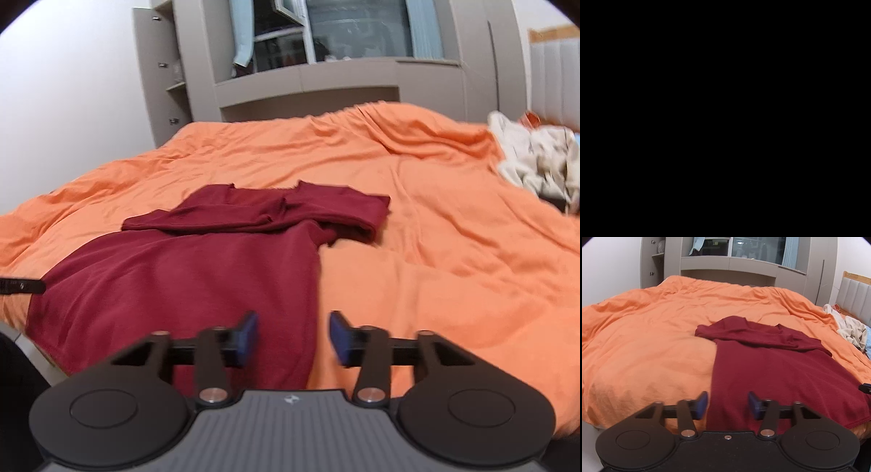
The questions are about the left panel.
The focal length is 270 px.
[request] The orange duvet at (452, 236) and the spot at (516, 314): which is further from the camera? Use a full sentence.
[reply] Of the orange duvet at (452, 236) and the spot at (516, 314), the one farther from the camera is the orange duvet at (452, 236).
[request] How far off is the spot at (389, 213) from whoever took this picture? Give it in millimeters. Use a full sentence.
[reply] The depth of the spot at (389, 213) is 439 mm.
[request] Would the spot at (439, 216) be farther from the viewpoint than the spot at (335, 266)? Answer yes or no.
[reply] yes
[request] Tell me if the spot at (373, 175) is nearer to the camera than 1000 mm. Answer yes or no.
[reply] yes
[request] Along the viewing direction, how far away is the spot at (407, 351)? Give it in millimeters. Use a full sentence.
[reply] The depth of the spot at (407, 351) is 85 mm.
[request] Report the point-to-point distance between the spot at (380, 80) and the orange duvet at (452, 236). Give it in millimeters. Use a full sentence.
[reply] The vector from the spot at (380, 80) to the orange duvet at (452, 236) has a length of 1607 mm.
